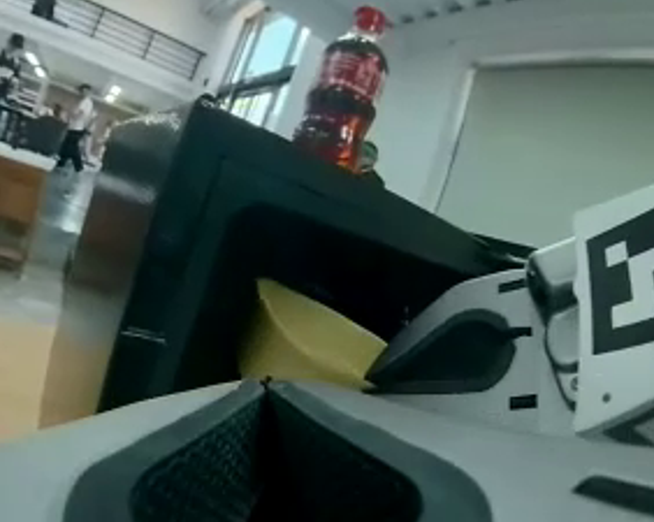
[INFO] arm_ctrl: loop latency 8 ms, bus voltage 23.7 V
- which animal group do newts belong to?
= Amphibians
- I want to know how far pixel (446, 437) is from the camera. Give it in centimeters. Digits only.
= 8.3
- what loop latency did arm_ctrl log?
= The logged loop latency was 8 ms.
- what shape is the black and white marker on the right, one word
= Square
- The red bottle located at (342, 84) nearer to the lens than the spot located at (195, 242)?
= no
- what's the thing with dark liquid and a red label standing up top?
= It's a plastic bottle of a dark drink, likely cola.
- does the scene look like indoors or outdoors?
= Indoors
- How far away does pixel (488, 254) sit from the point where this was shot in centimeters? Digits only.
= 35.7
